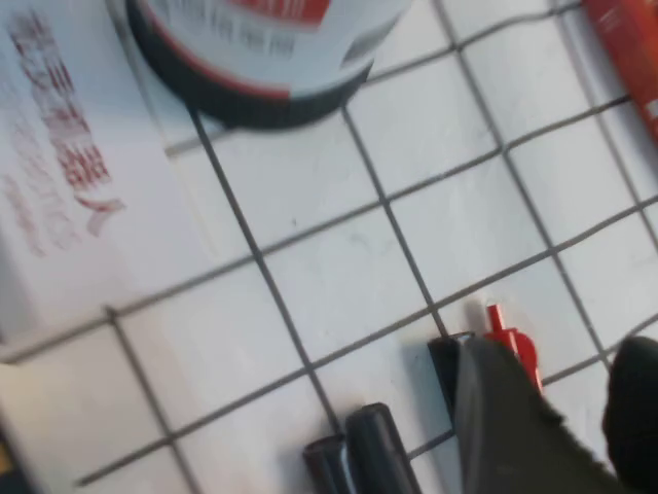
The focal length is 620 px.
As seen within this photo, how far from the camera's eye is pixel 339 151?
7.73 inches

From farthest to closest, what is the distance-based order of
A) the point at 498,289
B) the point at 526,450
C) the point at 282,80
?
the point at 498,289 > the point at 282,80 > the point at 526,450

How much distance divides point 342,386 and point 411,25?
121 mm

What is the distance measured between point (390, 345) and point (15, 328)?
106mm

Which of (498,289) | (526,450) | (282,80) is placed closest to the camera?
(526,450)

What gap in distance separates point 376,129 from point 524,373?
12.3 centimetres

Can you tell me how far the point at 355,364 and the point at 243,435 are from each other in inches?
1.53

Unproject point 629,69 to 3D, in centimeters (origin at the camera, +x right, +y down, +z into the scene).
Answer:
(11.1, -6.7, 22.6)

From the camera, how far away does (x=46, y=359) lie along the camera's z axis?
16.8 cm

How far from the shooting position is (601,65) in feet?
0.750

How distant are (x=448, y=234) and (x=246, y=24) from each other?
0.097 meters

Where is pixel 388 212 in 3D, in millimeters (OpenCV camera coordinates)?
(21, -14, 200)

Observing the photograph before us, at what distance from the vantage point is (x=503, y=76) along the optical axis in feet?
0.704

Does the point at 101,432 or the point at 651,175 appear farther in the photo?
the point at 651,175

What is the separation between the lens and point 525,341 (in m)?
0.201

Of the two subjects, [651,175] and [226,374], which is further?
[651,175]

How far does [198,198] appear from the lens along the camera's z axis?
18.2cm

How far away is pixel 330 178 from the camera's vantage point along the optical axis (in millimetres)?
193

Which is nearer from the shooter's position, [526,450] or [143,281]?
[526,450]

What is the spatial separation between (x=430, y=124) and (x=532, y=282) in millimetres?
63

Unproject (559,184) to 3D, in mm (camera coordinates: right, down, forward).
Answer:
(82, -24, 216)

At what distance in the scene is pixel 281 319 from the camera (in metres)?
0.184

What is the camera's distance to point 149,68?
186 millimetres
